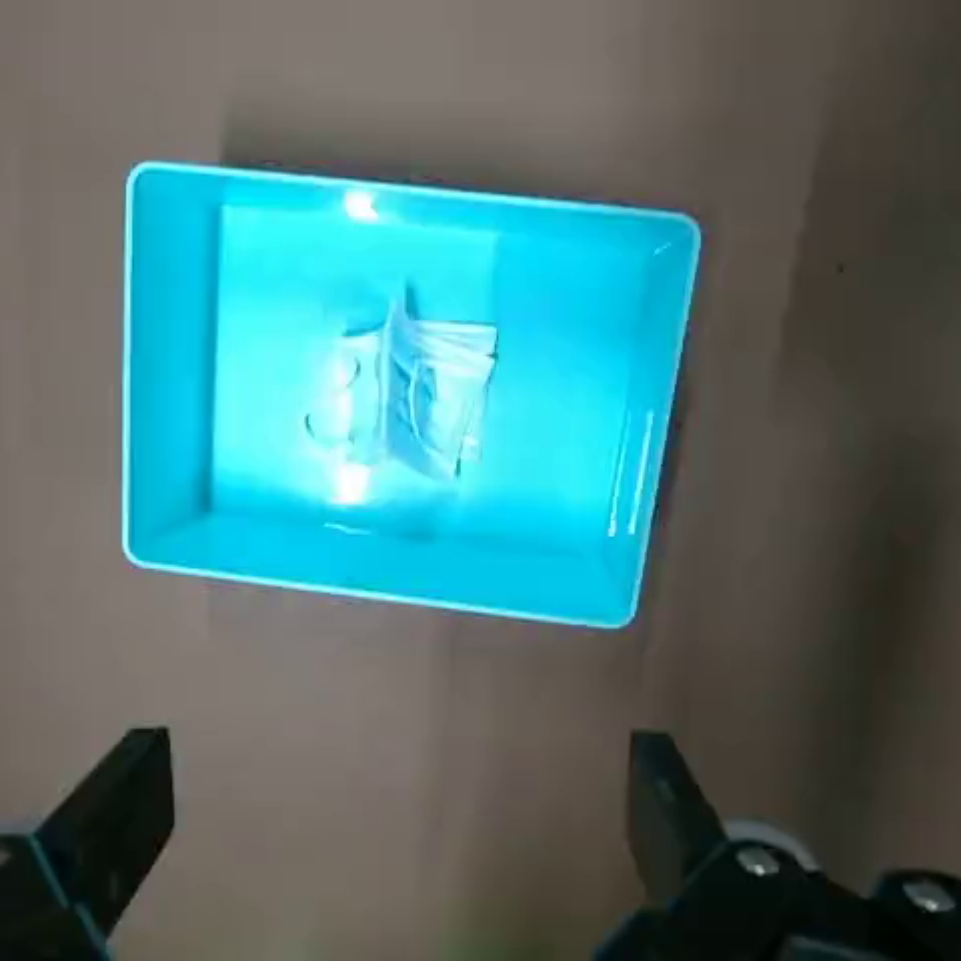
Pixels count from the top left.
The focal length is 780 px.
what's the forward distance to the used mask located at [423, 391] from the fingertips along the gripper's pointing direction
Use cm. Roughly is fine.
39 centimetres from the fingertips.
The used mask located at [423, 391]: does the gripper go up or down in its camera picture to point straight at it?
Move up in the image.
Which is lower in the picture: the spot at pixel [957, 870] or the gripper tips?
In the picture, the spot at pixel [957, 870] appears lower than the gripper tips.
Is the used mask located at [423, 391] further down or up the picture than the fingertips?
In the picture, the used mask located at [423, 391] appears further up.
